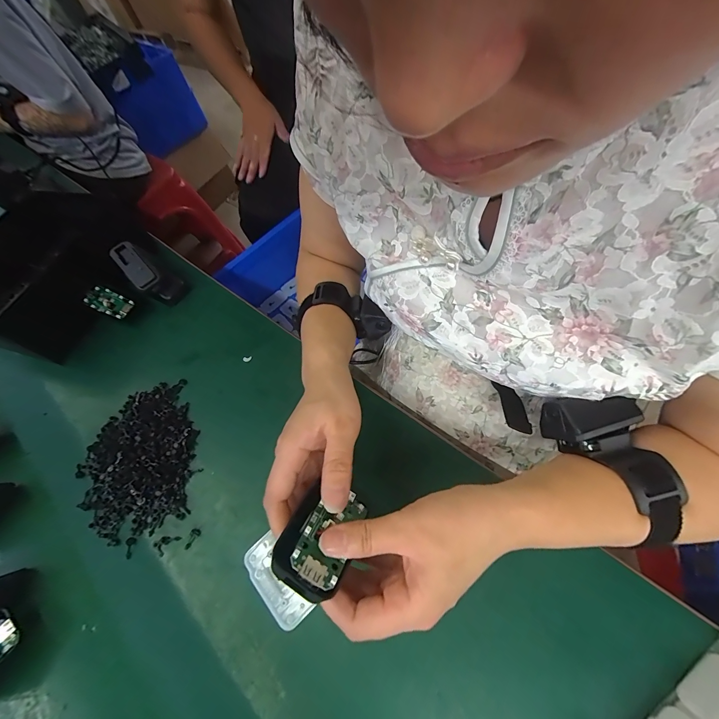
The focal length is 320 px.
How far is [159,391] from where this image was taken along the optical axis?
37.8 cm

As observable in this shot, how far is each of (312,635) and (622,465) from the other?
255 mm

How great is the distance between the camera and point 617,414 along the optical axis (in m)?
0.236

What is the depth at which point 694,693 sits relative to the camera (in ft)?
0.645

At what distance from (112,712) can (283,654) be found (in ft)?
0.485

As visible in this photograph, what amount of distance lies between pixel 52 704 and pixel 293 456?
0.283 meters

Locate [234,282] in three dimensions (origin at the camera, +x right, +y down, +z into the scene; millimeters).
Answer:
(-286, -177, 741)

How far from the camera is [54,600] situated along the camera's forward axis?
290mm

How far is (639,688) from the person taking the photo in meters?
0.206

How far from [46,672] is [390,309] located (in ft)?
1.329

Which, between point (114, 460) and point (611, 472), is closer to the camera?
point (611, 472)

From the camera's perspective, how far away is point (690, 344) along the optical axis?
15.5 centimetres

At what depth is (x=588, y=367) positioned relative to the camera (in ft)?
0.656

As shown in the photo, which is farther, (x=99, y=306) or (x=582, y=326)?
(x=99, y=306)

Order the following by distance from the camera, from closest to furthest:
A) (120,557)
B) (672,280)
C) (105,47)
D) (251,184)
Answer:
(672,280) < (120,557) < (251,184) < (105,47)

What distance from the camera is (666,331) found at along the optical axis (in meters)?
0.161

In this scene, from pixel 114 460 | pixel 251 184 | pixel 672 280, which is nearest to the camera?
pixel 672 280

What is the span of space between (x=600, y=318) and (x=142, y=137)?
124.8 cm

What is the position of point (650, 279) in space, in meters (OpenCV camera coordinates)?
(0.138, -0.038, 0.153)

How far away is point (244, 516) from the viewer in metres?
0.300

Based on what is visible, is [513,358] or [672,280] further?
[513,358]

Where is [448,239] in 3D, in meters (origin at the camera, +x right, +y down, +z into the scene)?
(0.056, -0.076, 0.204)

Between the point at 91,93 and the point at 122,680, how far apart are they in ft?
3.593
